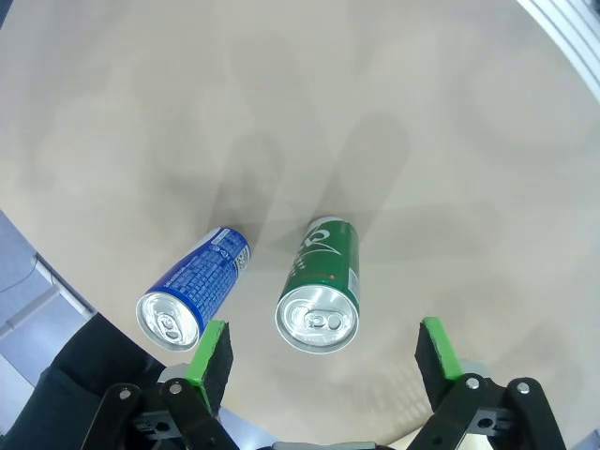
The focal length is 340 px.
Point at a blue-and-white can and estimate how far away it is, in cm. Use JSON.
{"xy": [193, 287], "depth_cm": 23.4}
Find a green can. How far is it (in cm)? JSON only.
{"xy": [321, 287], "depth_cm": 19.4}
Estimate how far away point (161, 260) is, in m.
0.363
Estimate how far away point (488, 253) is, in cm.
30.3
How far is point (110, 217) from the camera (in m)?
0.355
